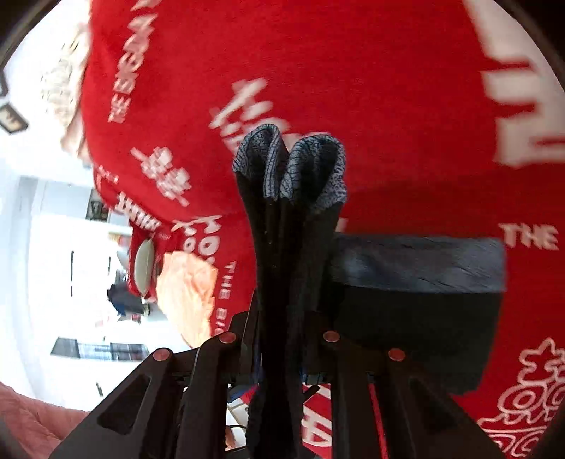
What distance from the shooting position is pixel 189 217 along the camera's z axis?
2.287ft

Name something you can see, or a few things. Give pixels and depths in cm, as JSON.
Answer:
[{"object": "pale orange cloth", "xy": [191, 290], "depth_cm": 72.9}, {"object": "pants", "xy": [290, 247], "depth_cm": 9.6}]

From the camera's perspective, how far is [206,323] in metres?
0.608

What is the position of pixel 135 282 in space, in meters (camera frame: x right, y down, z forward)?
(-1.010, 0.304, 1.282)

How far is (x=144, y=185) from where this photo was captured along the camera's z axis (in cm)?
60.6

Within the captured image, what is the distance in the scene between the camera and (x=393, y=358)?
0.060 m

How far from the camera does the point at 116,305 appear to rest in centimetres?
232.9

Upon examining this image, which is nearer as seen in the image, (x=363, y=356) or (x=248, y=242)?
(x=363, y=356)

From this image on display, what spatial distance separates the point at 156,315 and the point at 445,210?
3.672 metres

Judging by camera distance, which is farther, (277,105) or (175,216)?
(175,216)

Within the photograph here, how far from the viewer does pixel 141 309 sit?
2.632 m

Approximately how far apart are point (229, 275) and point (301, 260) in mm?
493

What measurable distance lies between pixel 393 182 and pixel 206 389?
268 millimetres

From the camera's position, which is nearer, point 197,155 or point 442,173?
point 442,173

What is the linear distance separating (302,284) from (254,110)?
21.6 cm

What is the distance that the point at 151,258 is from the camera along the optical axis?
50.82 inches

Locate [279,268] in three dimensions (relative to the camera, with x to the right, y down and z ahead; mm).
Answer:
(1, 13, 96)

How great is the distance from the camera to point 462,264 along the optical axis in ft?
0.615
